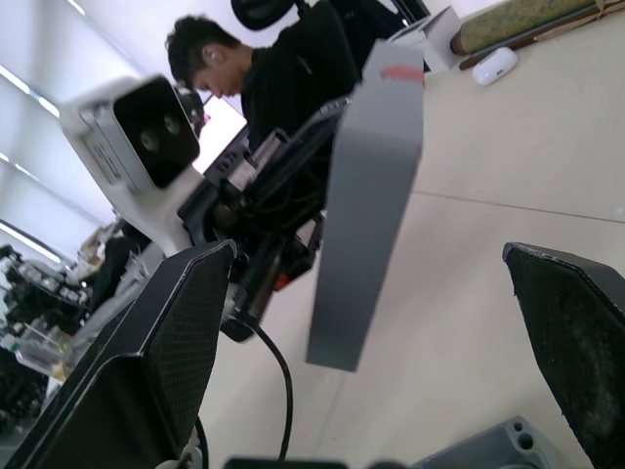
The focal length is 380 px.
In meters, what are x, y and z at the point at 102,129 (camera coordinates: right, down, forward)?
(-0.081, -0.041, 0.150)

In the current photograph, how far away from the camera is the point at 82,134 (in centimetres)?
15.1

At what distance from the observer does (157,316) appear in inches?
2.50

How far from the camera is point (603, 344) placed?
0.06m

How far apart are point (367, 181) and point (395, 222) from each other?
12mm

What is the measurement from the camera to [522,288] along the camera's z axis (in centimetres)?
9.1

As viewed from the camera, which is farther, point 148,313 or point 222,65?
point 222,65

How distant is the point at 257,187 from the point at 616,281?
0.12 m

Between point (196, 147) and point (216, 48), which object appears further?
point (216, 48)

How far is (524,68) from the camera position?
446mm

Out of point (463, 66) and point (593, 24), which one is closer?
point (593, 24)

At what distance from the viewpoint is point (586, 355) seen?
6.9 cm

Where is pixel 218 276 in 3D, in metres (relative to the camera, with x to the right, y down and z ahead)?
(-0.022, 0.010, 0.092)

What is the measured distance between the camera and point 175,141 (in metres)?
0.17

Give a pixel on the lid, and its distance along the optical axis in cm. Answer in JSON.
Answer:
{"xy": [376, 195], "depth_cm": 8.2}

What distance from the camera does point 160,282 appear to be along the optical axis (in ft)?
0.24

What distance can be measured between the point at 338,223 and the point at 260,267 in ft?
0.25

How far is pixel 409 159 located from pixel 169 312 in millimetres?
53
